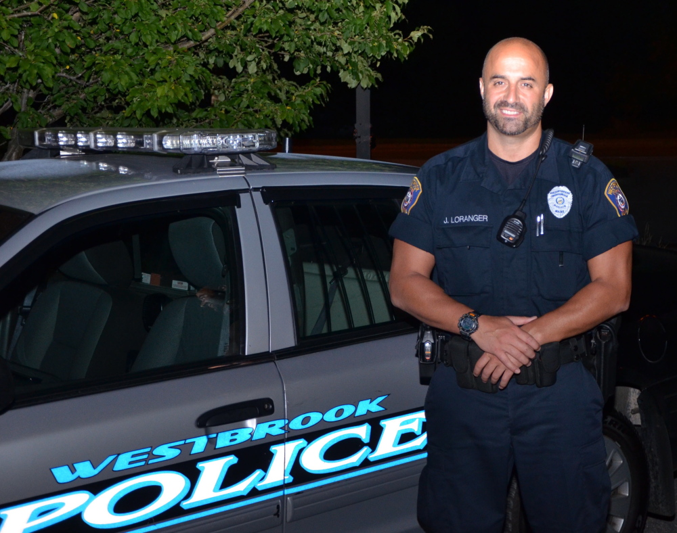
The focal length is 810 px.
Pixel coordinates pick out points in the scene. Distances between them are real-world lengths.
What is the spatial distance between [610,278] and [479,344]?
17.5 inches

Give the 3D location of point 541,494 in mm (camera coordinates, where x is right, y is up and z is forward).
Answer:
(612, -688, 2438)

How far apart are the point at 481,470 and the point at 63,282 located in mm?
1605

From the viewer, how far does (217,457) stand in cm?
229

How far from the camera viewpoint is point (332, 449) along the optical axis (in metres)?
2.51

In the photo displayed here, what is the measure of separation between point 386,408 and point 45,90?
320cm

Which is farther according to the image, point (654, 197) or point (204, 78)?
point (654, 197)

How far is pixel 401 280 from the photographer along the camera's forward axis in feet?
8.24

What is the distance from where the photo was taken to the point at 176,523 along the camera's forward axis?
2.23m

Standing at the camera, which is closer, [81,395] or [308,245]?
[81,395]

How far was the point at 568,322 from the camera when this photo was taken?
2.32 metres

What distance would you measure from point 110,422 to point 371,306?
109cm

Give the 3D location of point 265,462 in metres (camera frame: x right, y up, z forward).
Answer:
(-0.22, -0.57, 2.37)

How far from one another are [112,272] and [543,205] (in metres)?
1.50

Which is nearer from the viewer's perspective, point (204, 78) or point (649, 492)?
point (649, 492)

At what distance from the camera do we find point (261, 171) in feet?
8.91

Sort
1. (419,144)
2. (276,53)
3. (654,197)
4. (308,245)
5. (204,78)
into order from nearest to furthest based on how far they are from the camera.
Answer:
1. (308,245)
2. (204,78)
3. (276,53)
4. (654,197)
5. (419,144)

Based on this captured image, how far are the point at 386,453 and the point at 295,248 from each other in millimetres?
745

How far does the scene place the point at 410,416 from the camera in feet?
8.92

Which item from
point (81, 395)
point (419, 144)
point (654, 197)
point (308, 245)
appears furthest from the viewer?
point (419, 144)

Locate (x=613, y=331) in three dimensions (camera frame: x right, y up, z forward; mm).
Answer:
(857, -202, 2527)

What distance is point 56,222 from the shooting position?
2.23 meters

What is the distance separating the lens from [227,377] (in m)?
2.39
